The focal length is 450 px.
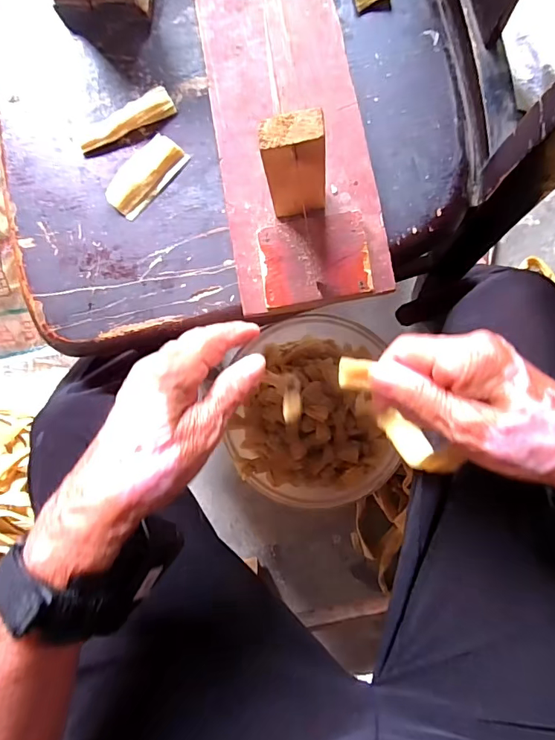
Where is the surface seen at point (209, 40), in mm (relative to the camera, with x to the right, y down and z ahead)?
(-58, -279, 381)

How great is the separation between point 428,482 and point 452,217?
0.688 feet

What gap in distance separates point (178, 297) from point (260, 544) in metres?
0.52

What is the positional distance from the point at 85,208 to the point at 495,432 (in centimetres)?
37.1

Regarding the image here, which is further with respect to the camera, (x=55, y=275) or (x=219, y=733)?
(x=55, y=275)

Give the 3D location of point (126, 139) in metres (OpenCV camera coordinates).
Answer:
(-0.133, -0.203, 0.396)

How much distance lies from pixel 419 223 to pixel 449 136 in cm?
7.8

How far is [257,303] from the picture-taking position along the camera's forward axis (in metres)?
0.35

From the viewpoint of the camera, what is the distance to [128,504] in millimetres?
223

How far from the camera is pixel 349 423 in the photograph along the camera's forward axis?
59.5 centimetres

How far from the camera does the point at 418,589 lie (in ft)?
1.06

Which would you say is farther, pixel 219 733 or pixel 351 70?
pixel 351 70

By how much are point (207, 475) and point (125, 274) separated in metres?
0.47

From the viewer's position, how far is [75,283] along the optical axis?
1.267 ft

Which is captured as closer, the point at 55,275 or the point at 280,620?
the point at 280,620

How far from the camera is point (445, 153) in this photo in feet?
1.18

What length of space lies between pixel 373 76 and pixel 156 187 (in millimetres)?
205

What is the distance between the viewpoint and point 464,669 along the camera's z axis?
0.29 m

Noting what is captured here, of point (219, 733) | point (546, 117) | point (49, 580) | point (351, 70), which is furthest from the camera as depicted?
point (351, 70)

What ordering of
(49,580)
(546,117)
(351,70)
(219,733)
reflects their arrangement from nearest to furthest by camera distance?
1. (49,580)
2. (546,117)
3. (219,733)
4. (351,70)

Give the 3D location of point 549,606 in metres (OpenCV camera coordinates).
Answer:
(0.163, 0.142, 0.269)

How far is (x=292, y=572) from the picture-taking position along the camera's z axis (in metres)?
0.74

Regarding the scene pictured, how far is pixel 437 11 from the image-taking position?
1.252ft
